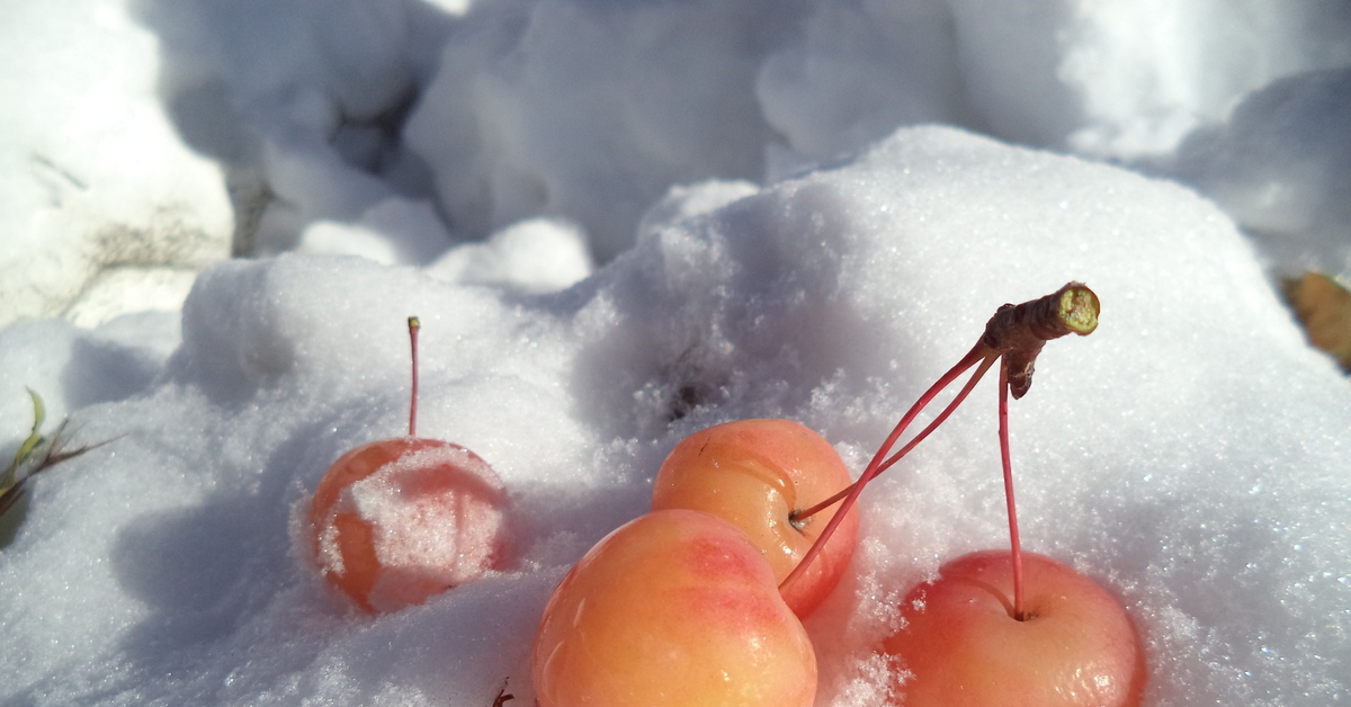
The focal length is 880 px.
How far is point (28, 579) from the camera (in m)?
0.125
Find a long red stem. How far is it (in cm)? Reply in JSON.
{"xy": [1011, 490], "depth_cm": 9.1}
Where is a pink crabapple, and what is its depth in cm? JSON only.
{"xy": [406, 518], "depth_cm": 11.0}
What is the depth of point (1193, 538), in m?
0.104
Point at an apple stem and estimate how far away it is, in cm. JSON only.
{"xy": [1016, 378], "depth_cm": 8.5}
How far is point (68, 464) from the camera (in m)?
0.143
